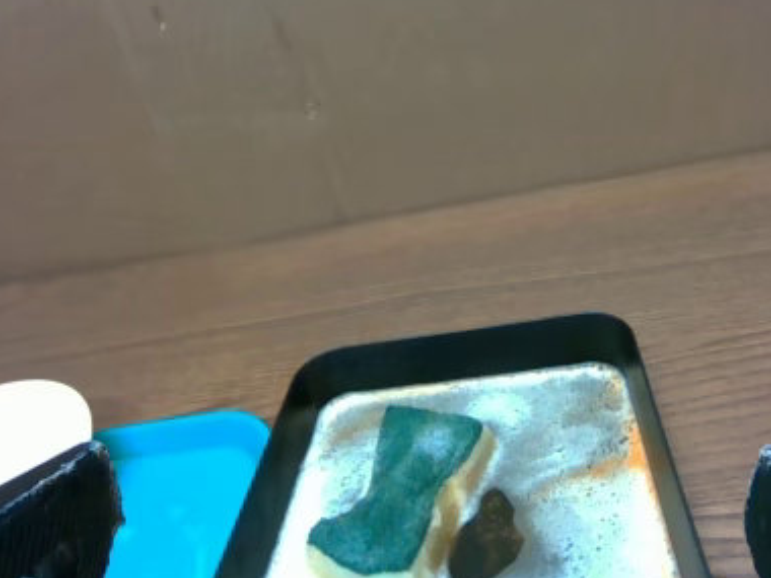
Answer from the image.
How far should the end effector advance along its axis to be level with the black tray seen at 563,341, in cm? Still 23.7 cm.
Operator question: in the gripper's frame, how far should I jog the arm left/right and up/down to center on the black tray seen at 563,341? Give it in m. Move 0.073 m to the right and 0.132 m down.
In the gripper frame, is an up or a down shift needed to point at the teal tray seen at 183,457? To aim directly at the teal tray seen at 183,457, the end effector must shift, in its own frame, down.
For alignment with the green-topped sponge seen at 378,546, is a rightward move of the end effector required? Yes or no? no
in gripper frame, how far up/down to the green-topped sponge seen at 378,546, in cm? The gripper should go 15.3 cm down.
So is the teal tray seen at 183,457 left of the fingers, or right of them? Left.
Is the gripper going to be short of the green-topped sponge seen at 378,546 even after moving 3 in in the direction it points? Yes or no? yes
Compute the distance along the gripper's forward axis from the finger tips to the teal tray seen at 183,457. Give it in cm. The teal tray seen at 183,457 is 22.6 cm ahead.
